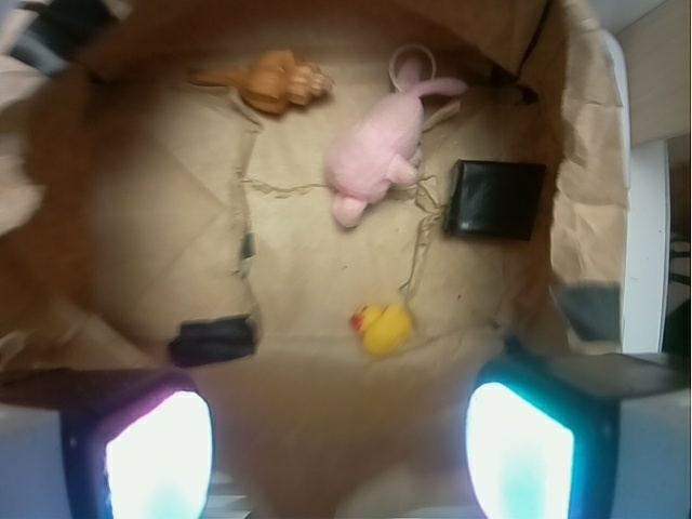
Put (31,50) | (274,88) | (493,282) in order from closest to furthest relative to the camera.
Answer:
1. (31,50)
2. (274,88)
3. (493,282)

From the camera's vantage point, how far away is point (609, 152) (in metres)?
0.111

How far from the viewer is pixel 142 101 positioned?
0.686ft

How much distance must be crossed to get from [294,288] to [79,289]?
0.417 ft

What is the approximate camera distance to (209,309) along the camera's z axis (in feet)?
0.710

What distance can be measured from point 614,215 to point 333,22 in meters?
0.178

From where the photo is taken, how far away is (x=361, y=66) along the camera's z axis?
211mm

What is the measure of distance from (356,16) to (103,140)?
16.8 cm

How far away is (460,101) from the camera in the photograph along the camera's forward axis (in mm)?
210

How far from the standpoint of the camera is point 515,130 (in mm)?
204

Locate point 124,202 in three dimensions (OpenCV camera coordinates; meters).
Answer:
(-0.124, -0.038, 0.212)

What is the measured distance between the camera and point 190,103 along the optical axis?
0.690 feet

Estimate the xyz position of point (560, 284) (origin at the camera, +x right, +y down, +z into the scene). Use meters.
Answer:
(0.080, 0.007, 0.119)

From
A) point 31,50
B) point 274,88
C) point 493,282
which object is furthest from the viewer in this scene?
point 493,282

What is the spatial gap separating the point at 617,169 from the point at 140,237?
0.235 m

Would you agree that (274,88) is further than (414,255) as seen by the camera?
No

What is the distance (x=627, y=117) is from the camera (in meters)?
0.205

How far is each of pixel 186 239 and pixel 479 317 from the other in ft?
0.610

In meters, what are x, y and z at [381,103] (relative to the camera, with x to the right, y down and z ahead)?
(0.028, -0.085, 0.186)

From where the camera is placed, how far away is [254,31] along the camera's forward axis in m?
0.201

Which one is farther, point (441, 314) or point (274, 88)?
point (441, 314)

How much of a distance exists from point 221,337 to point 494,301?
16.9cm
